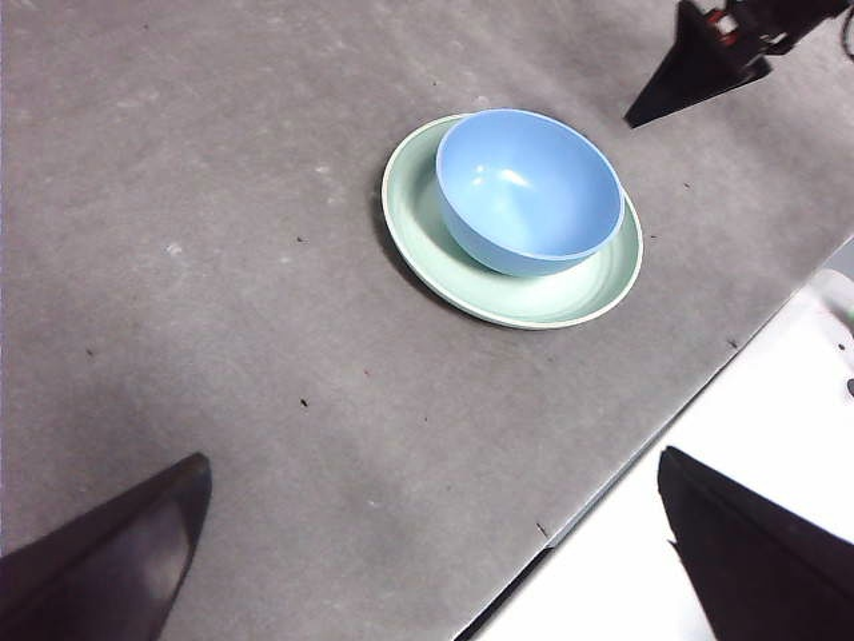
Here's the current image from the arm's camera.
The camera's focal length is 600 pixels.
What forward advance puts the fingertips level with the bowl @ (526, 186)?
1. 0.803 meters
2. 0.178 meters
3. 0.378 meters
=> 3
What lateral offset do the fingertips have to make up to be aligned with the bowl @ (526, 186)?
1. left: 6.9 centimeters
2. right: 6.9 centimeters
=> 2
